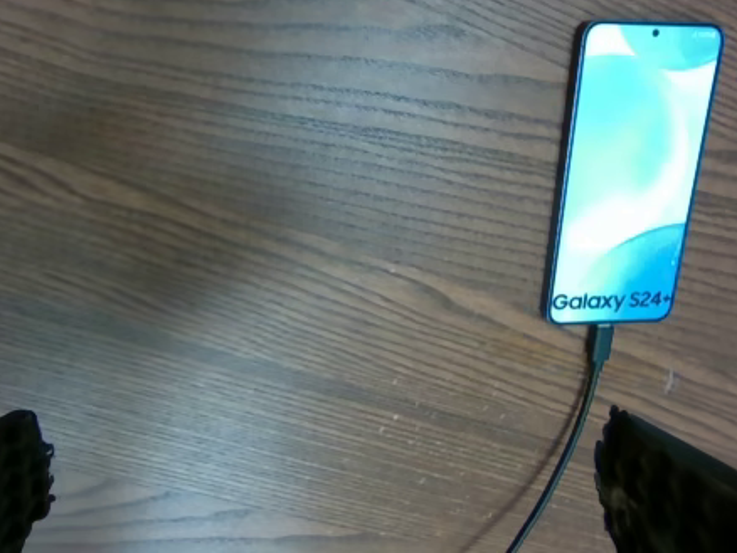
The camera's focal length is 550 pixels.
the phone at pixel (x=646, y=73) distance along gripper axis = 21.1 centimeters.
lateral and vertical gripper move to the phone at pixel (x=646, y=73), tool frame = Right by 16.9 centimeters, then up by 3.3 centimeters.
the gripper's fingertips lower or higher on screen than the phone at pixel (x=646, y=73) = Lower.
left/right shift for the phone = Right by 16.9 centimeters.
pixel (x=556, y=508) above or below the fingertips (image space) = Below.
